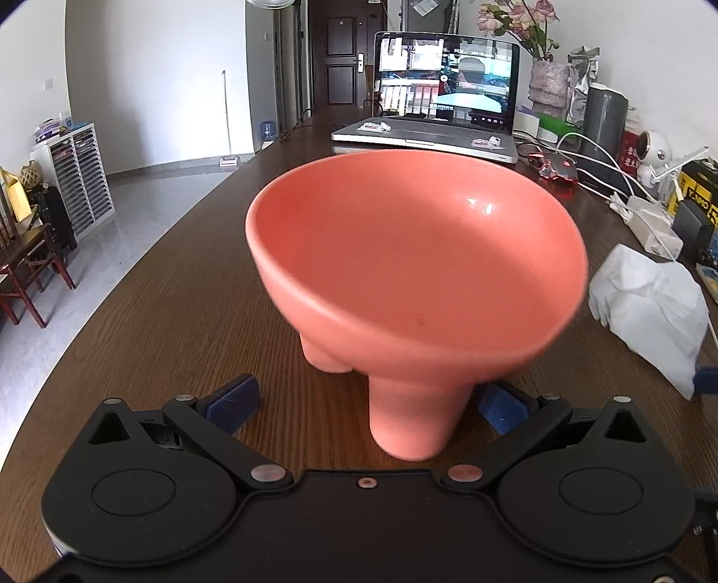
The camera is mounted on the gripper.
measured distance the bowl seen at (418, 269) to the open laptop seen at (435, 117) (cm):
65.4
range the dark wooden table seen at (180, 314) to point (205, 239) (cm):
10.4
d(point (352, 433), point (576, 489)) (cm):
10.5
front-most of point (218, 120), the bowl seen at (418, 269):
bowl seen at (418, 269)
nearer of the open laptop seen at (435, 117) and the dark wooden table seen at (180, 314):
dark wooden table
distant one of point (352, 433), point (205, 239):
point (205, 239)
